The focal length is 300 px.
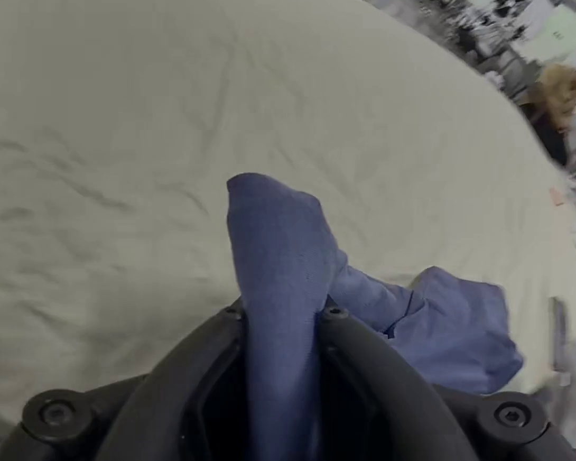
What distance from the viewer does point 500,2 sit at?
291.9 cm

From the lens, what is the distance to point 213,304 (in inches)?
9.04

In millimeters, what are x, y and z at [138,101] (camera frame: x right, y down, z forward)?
(-155, -126, 262)

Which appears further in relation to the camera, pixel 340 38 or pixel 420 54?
pixel 420 54

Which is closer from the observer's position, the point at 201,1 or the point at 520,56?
the point at 201,1

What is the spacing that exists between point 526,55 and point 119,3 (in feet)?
20.407

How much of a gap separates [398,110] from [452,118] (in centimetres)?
21.8

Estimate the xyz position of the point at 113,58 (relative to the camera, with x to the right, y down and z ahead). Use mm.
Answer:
(-204, -186, 264)

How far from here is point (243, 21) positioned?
0.404 metres

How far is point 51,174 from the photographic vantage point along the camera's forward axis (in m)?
0.197

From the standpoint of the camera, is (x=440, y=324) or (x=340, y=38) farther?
(x=340, y=38)

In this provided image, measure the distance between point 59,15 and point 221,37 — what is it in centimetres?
24.0

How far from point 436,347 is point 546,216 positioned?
2.579 feet

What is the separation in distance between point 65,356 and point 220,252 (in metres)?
0.150

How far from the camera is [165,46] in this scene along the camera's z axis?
1.010 feet

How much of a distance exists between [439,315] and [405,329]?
1.55 inches

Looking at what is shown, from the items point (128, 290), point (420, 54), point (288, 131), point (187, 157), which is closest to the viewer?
point (128, 290)

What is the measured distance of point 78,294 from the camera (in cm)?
18.3

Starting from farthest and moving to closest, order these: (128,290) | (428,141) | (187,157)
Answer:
(428,141), (187,157), (128,290)

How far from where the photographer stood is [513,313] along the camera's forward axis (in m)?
0.411

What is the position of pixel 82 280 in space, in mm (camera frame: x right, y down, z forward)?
(-149, 45, 188)

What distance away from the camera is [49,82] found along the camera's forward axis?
21.5 centimetres

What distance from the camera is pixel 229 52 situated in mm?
356
